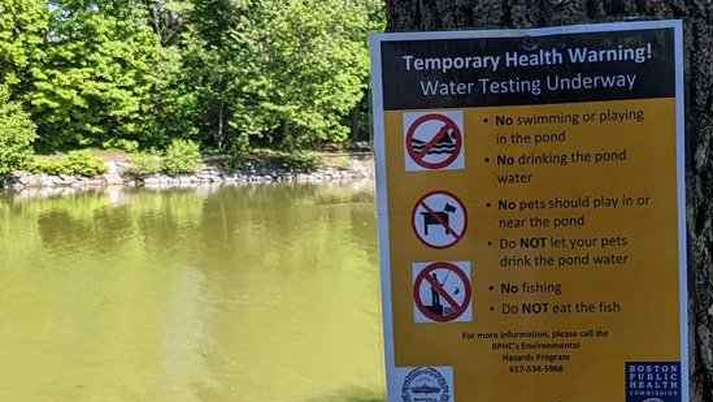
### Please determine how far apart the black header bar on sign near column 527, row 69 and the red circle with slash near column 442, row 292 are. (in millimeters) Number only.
166

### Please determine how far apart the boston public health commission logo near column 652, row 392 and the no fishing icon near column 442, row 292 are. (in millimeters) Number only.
162

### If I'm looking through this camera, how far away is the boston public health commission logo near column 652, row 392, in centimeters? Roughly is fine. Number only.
93

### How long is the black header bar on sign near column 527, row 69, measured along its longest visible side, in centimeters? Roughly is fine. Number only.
20

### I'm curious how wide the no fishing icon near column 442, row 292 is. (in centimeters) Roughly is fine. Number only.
4

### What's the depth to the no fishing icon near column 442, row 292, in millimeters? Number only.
941

